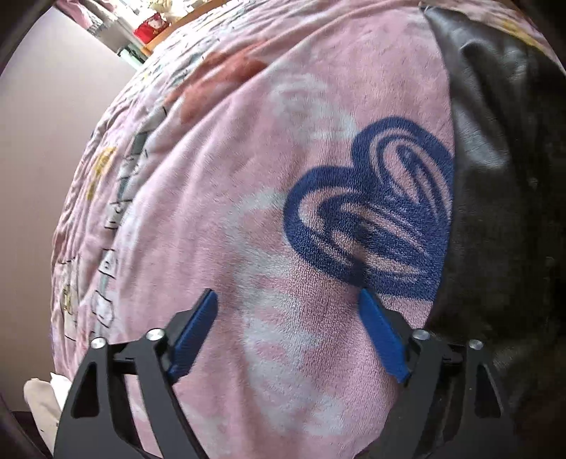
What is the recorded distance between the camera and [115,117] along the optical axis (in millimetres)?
250
